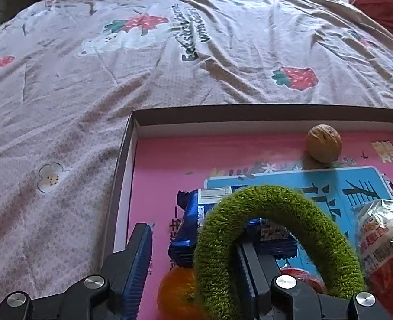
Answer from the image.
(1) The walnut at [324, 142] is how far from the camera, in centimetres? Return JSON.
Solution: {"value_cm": 20.8}
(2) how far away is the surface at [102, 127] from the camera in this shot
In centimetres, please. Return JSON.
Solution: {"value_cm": 24.5}
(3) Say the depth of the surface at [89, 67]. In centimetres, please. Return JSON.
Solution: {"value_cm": 32.5}
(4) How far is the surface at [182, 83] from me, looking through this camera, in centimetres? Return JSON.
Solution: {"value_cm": 30.3}
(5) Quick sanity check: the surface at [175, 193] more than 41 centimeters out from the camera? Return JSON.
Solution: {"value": false}
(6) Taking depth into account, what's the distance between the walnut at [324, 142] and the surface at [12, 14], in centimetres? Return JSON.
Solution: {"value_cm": 103.8}
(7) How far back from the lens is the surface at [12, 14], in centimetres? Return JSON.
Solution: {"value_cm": 68.7}
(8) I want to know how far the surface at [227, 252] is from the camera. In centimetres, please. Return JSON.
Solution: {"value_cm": 10.0}
